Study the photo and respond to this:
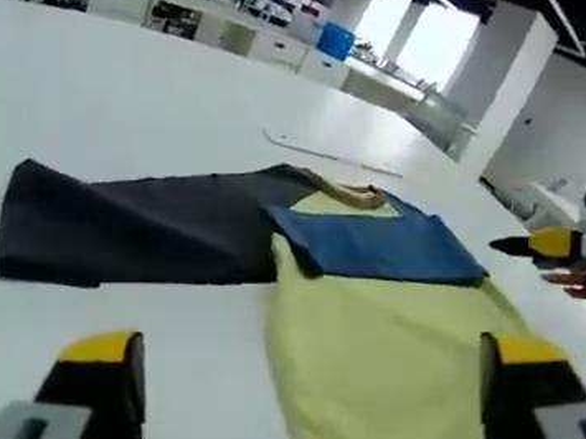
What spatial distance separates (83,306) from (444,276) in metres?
0.371

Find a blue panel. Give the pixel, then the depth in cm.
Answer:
(372,246), 38.1 cm

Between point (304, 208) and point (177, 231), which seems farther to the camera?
point (304, 208)

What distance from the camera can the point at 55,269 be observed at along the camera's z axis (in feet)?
0.626

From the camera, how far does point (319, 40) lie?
257.4cm

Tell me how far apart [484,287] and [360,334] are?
24.5 cm

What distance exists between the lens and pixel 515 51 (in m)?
3.282

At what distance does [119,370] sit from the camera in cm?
8.2

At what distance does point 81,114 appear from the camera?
35.7 cm

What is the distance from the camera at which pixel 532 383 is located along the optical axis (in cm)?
7.0

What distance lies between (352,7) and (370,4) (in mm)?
406

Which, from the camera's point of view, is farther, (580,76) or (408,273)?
(580,76)

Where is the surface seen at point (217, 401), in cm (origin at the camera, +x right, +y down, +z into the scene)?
(-4.6, 10.9, 18.3)

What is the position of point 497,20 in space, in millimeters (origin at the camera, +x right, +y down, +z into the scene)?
(2724, -2608, 3487)

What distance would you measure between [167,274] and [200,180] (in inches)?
5.32

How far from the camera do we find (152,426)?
0.154 m

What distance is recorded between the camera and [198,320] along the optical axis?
22.7 cm

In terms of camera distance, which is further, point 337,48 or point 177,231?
point 337,48
